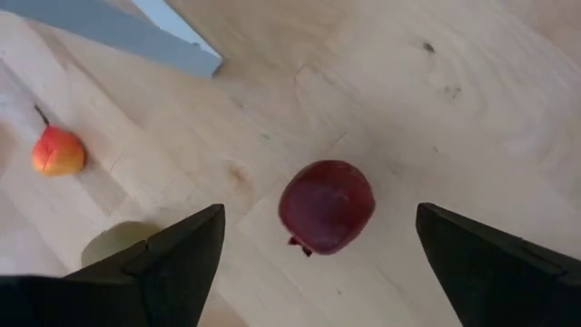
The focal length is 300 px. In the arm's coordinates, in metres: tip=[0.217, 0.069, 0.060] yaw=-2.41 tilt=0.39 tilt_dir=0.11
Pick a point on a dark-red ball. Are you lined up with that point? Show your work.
Dark-red ball: at (328, 204)
Going straight down, the gripper lands at: (333, 199)
Gap right in the picture ≈ -0.003 m
Gap up in the picture ≈ -0.003 m
Picture right, in the arm's axes = (cos(yaw), sin(yaw)) = (cos(-2.41), sin(-2.41)) = (-0.744, -0.668)
Picture up, in the arm's axes = (-sin(yaw), cos(yaw)) = (0.668, -0.744)
Move = gap right × picture right + gap up × picture up = -0.003 × (-0.744, -0.668) + (-0.003) × (0.668, -0.744) = (0.000, 0.004) m
Goal = tip + move = (0.217, 0.069) + (0.000, 0.004) = (0.217, 0.073) m
Length of the move = √(0.000² + 0.004²) = 0.004 m
Lined up (within 0.02 m)? 0.004 < 0.02, so yes
